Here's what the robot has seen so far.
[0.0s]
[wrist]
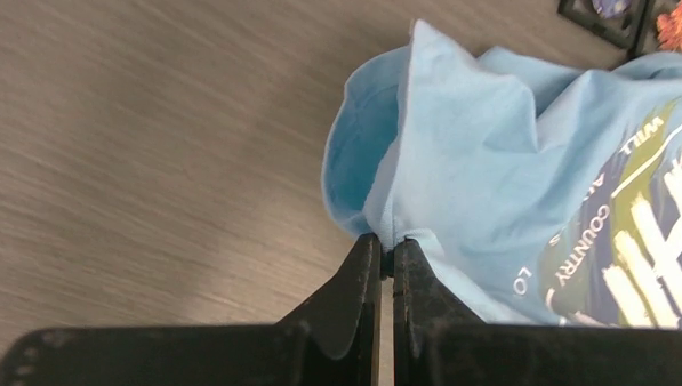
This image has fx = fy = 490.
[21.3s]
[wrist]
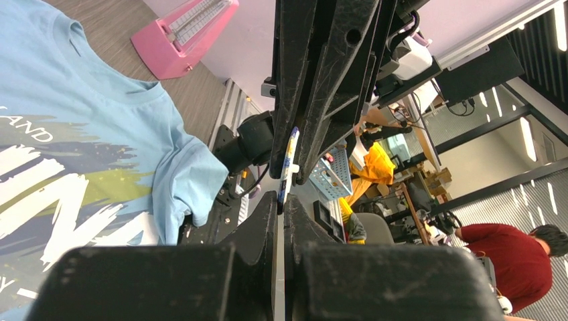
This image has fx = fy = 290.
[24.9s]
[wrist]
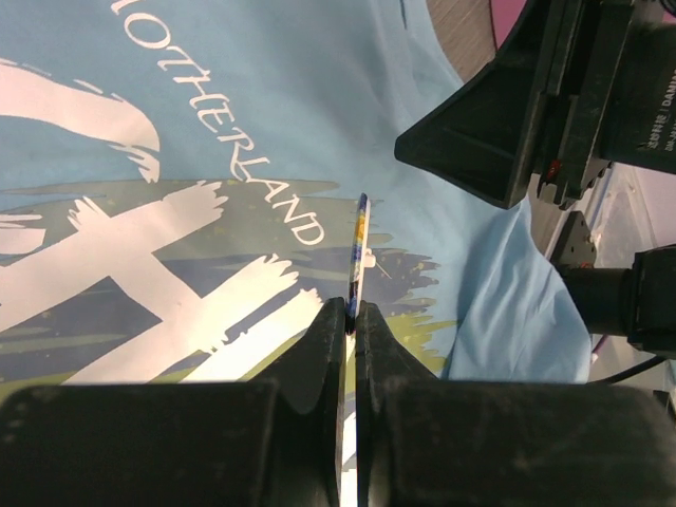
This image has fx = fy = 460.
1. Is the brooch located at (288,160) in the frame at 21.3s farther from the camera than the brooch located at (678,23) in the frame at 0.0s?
no
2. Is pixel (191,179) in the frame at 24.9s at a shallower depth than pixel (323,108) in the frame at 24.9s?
yes
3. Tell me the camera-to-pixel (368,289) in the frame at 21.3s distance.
3.1 centimeters
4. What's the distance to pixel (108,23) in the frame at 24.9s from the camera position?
17.3 centimeters
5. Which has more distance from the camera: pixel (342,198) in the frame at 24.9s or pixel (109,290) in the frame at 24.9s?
pixel (342,198) in the frame at 24.9s
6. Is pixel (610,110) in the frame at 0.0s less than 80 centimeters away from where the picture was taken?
yes
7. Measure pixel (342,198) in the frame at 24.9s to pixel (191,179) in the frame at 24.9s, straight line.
8.9 centimeters
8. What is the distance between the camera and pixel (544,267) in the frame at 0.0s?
36.5 centimeters
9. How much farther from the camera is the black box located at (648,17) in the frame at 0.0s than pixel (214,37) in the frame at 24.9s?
16.3 centimeters
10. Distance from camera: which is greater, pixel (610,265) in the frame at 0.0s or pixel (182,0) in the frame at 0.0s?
pixel (610,265) in the frame at 0.0s
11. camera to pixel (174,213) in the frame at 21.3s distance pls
38.9 centimeters
